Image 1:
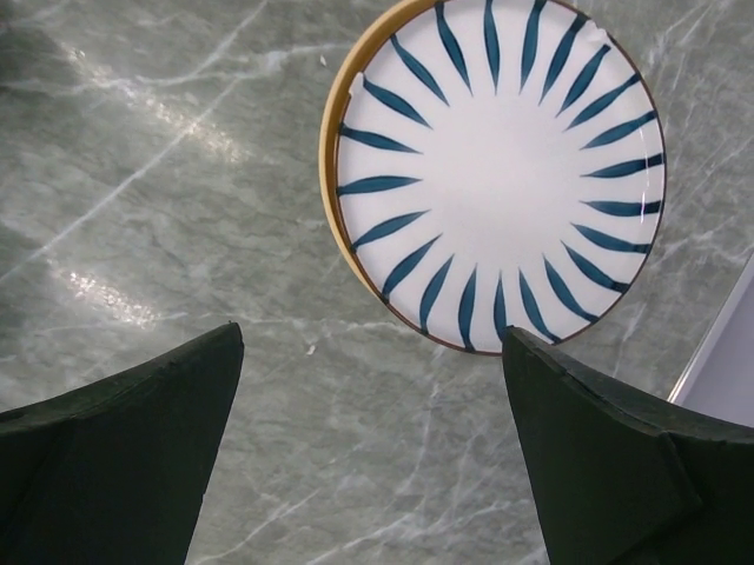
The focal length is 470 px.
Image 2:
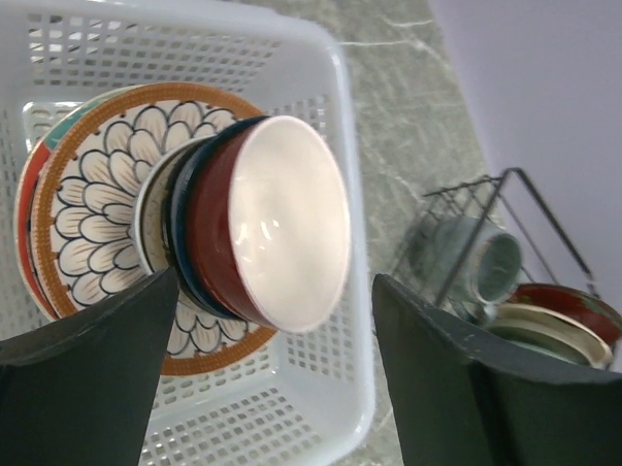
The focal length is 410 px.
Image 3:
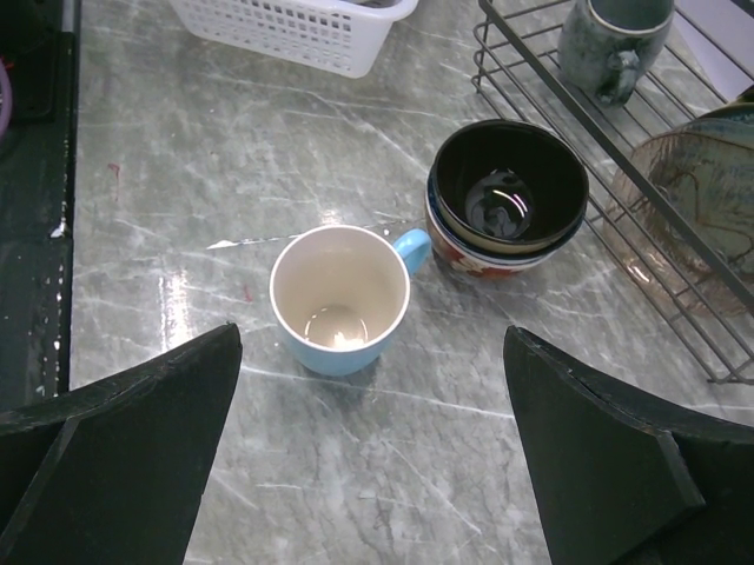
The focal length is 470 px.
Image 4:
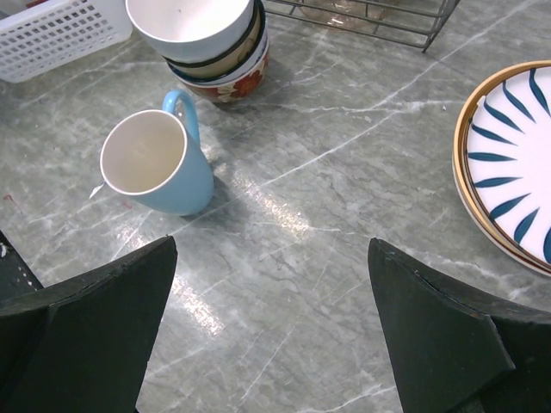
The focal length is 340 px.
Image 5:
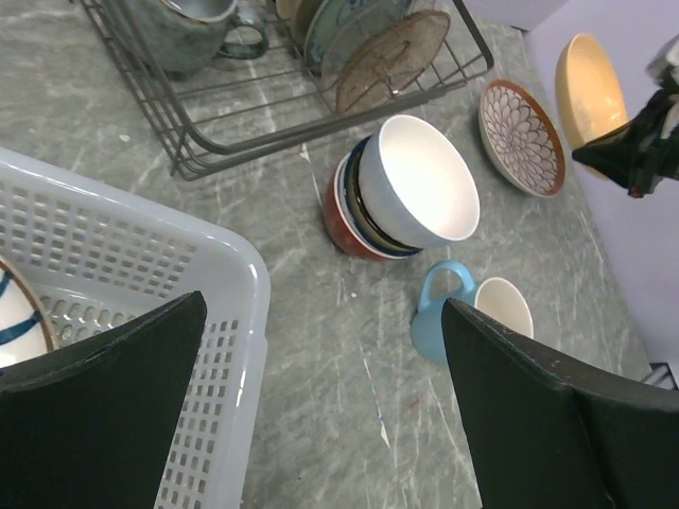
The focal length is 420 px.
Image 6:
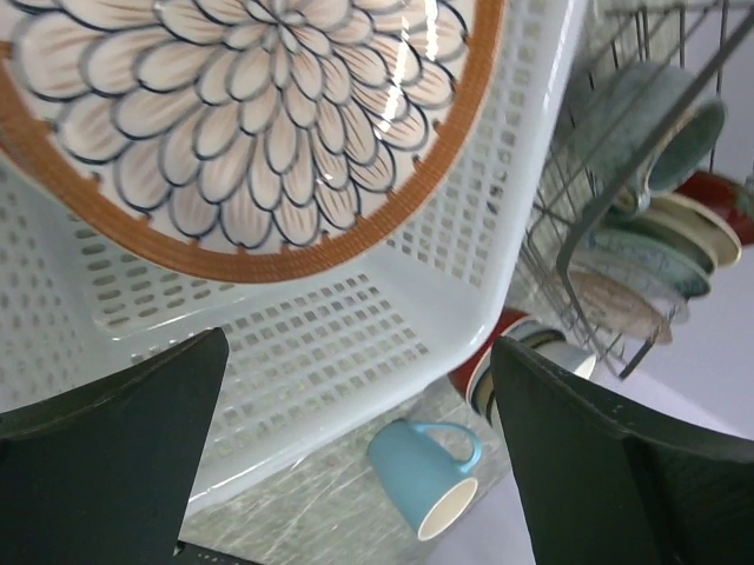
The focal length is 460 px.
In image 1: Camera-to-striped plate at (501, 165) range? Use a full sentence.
The range from the camera to the striped plate at (501, 165) is 10.6 inches.
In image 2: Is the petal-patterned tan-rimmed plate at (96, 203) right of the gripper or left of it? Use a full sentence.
Relative to my fingers, the petal-patterned tan-rimmed plate at (96, 203) is on my left.
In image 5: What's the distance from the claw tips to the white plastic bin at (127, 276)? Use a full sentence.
The Euclidean distance from the gripper fingertips to the white plastic bin at (127, 276) is 7.8 inches.
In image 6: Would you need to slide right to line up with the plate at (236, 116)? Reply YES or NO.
NO.
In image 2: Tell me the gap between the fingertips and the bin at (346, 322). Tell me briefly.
Distance from the fingertips to the bin at (346, 322): 8.4 inches.
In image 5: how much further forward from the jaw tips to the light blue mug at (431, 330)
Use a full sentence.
Along the tool axis, the light blue mug at (431, 330) sits beyond the tool tip by 5.3 inches.
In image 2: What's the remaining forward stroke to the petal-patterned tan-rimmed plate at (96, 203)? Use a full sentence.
The forward distance from the fingertips along the gripper's axis to the petal-patterned tan-rimmed plate at (96, 203) is 4.1 inches.
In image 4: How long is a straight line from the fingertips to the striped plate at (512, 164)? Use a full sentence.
The straight-line distance between the gripper tips and the striped plate at (512, 164) is 10.3 inches.
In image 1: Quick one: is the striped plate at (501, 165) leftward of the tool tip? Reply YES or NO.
NO.
